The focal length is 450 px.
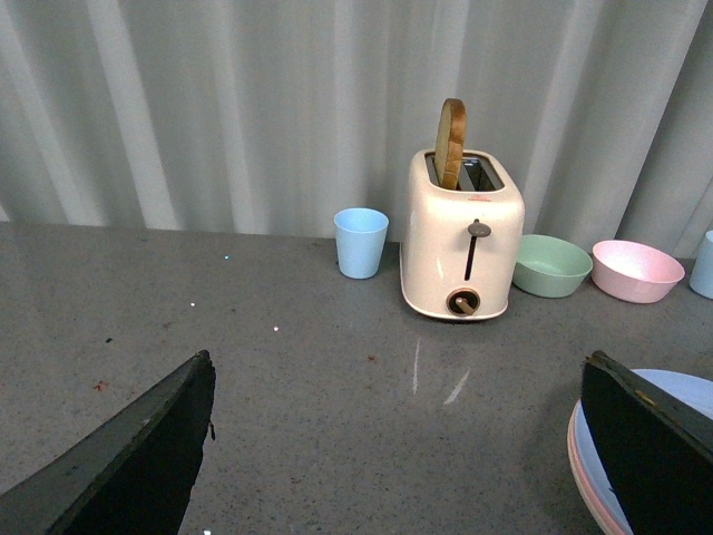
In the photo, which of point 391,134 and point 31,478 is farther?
point 391,134

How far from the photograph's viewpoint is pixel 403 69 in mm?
633

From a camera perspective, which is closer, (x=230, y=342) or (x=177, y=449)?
(x=177, y=449)

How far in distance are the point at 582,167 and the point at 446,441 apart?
50.5cm

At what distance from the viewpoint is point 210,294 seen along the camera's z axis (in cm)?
60.4

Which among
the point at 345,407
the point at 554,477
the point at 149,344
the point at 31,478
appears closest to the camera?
the point at 31,478

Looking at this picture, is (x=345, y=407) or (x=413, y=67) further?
(x=413, y=67)

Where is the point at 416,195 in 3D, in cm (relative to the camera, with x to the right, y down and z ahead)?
(7.2, -9.4, 53.4)

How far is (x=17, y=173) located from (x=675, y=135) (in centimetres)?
103.2

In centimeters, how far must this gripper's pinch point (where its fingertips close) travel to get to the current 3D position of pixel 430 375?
40.4

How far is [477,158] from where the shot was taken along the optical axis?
650 mm

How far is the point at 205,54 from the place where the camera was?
0.61 metres

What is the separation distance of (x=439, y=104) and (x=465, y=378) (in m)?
0.39

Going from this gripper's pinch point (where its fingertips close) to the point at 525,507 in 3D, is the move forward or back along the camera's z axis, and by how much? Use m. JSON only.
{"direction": "forward", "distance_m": 0.260}

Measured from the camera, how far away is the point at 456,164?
538 millimetres

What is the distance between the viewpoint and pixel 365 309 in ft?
1.93

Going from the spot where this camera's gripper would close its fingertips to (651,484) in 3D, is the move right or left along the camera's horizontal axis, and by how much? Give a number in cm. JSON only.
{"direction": "right", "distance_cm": 4.4}

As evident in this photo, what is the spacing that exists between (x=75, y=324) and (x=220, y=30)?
41.8 cm

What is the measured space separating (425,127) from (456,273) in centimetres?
26.3

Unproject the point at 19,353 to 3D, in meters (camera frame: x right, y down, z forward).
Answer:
(-0.379, 0.090, 0.496)

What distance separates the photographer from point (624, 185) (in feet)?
2.19

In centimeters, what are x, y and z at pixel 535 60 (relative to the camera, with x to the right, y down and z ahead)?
(24.7, -29.5, 61.0)

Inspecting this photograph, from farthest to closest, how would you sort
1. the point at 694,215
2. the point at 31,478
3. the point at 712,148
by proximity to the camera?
the point at 694,215 → the point at 712,148 → the point at 31,478

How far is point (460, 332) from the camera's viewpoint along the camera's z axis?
553 mm

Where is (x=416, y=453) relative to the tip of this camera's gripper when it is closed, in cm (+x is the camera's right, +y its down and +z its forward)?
(4.6, 14.2, 30.2)

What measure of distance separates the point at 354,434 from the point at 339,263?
297mm

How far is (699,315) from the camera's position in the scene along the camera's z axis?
60.2 centimetres
